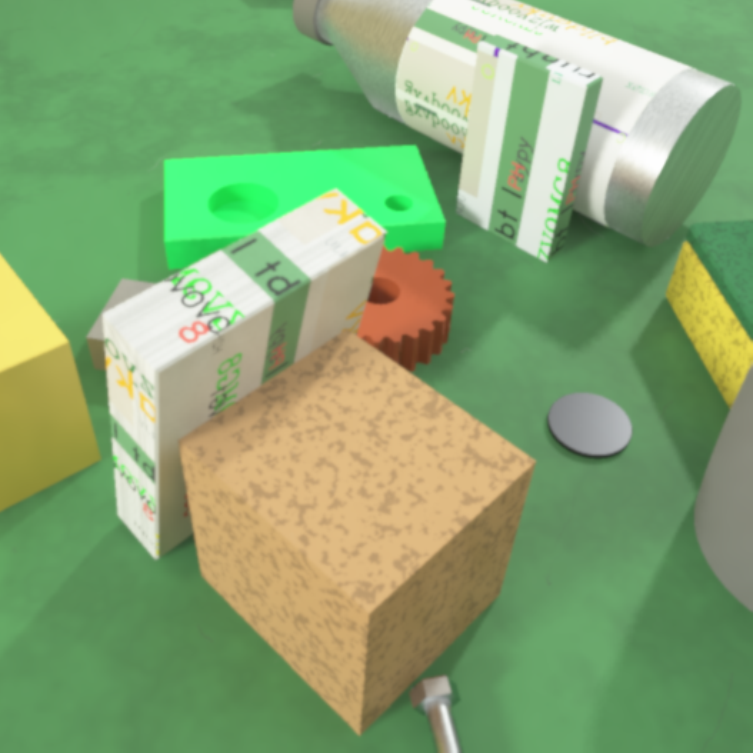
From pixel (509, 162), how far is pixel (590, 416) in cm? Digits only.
9.5
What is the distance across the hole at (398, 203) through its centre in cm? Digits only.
1.0
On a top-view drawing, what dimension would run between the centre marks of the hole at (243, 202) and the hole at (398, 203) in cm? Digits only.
5.5
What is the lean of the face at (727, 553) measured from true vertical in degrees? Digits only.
4
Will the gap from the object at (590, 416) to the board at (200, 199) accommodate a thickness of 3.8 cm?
yep
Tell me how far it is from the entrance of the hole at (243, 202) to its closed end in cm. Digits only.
0.8
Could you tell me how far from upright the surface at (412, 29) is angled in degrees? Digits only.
41
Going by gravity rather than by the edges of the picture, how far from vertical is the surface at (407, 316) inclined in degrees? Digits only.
90
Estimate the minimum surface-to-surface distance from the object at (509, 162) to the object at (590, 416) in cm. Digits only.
6.4
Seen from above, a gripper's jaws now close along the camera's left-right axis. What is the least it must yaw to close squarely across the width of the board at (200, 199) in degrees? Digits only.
78
